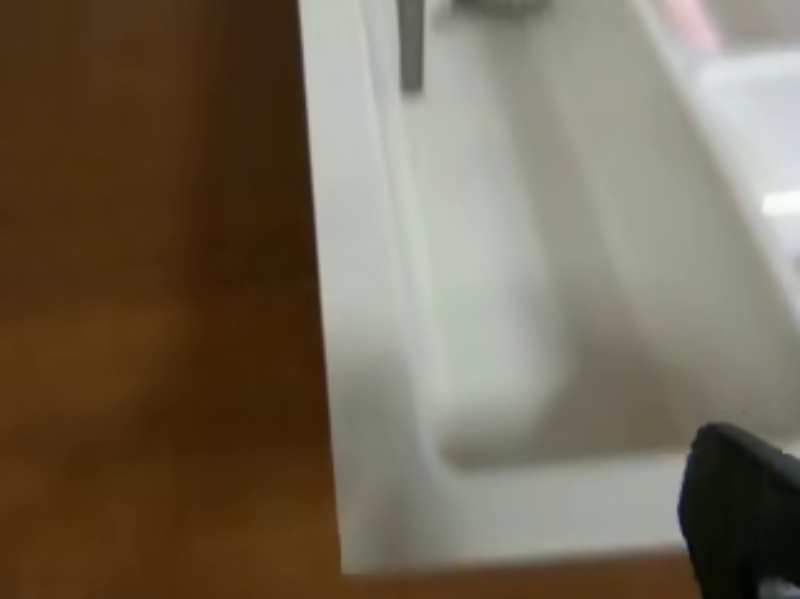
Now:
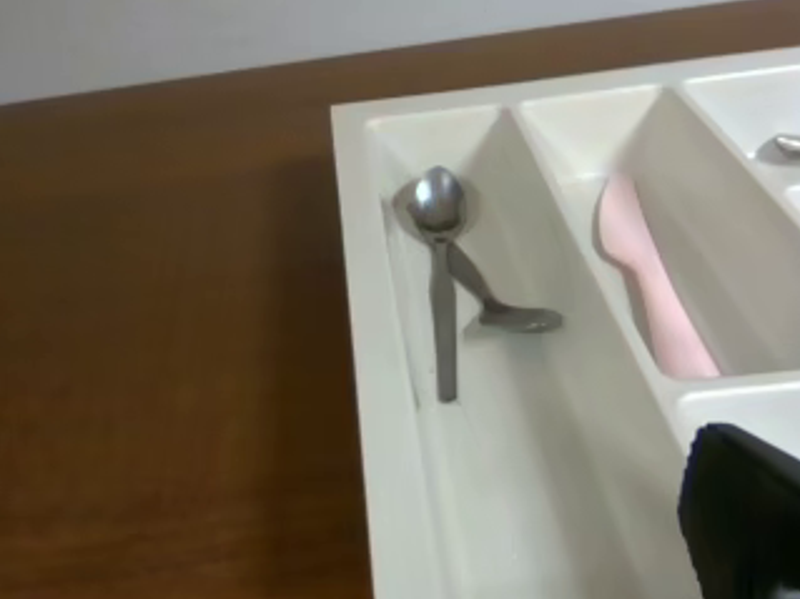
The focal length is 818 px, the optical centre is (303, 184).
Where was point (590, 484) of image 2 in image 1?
[572, 181]
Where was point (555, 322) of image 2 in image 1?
[540, 3]
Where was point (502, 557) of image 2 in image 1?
[469, 258]
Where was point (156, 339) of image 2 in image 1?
[69, 33]
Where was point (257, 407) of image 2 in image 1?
[187, 104]
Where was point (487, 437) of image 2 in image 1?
[456, 132]
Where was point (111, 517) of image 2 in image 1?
[18, 225]
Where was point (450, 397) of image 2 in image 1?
[415, 90]
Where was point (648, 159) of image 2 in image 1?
out of view
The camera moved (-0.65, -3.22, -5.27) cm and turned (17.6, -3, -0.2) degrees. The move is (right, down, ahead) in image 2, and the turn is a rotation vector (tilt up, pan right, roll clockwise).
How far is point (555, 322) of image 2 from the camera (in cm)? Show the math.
Match in image 1: (540, 3)
Lens distortion: small
With the camera's turn undone = (540, 3) rotated by (-17.6, 3, 0.2) degrees = (582, 257)
Shift in y = 257 - 322 = -65 px
Pixels from centre = 257 - 184 = 73 px
Depth = (focal length * move down - pixels from centre * move ahead) / shift = (818 * (-3.22) - 73 * (-5.27)) / (-65) = (-2633.96 - (-384.71)) / (-65) = -2249.25 / (-65) = 34.6 cm
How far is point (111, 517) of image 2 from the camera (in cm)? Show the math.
Match in image 1: (18, 225)
Lens distortion: small
With the camera's turn undone = (18, 225) rotated by (-17.6, 3, 0.2) degrees = (48, 485)
Shift in x = 48 - 111 = -63 px
Pixels from centre = 48 - 303 = -255 px
Depth = (focal length * move right - pixels from centre * move ahead) / shift = (818 * (-0.65) - (-255) * (-5.27)) / (-63) = (-531.7 - 1343.85) / (-63) = -1875.55 / (-63) = 29.8 cm
